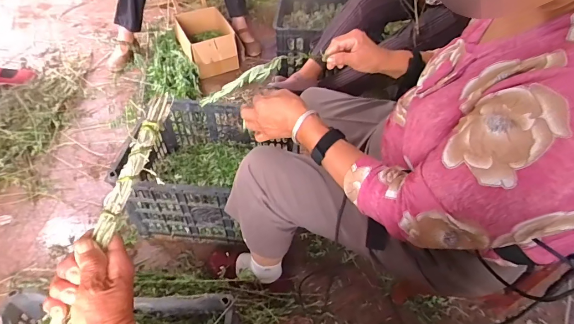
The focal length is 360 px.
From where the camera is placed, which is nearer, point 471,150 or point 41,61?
point 471,150

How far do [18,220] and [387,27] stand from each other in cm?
215.9

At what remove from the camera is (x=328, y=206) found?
651 mm

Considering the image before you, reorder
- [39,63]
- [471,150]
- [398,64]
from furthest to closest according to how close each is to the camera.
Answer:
[39,63] → [398,64] → [471,150]

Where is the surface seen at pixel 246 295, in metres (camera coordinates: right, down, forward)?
(-0.111, 0.368, 0.979)

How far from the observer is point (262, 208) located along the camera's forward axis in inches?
27.70

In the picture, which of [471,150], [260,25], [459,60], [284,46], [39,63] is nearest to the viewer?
[471,150]

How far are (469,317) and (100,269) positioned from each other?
1025 mm

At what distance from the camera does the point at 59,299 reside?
0.34m

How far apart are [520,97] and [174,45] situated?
72.45 inches

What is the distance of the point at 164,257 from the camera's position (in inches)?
43.70

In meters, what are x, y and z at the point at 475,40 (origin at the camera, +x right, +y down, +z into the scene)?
(0.276, -0.178, 0.520)

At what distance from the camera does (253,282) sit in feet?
3.18

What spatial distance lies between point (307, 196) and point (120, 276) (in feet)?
1.24

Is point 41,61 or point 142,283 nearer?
point 142,283

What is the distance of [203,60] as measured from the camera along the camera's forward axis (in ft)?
5.56

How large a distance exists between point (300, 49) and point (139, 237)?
1112 mm

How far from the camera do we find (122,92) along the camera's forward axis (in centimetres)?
171.6

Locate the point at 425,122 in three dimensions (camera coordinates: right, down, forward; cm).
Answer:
(19.5, -5.5, 50.1)

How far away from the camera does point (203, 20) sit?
1960 mm

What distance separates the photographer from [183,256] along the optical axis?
43.49 inches

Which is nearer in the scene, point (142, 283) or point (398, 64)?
point (398, 64)

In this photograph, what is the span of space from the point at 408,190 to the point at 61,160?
1421 millimetres
